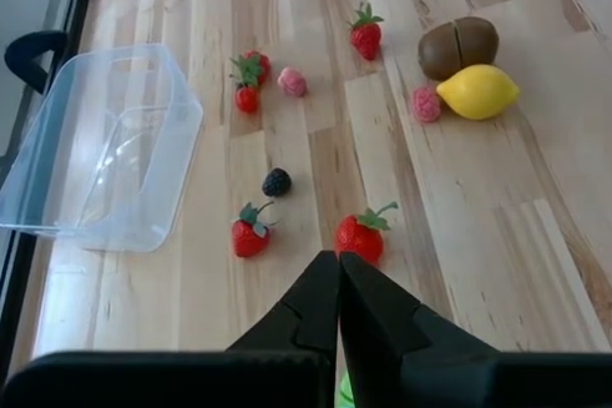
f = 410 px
Moving the kiwi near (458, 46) toward the dark berry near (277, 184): up or down, as seen in the picture?
Answer:
Down.
What horizontal direction, left or right, takes the dark berry to the kiwi in this picture?
Answer:
Right.
To drag the strawberry near (367, 31) across to the dark berry, does it go up or down in the image?
Answer:
Down.
Determine whether the gripper lies to the right or left of the strawberry near (367, 31) in image coordinates.
Answer:
Left.
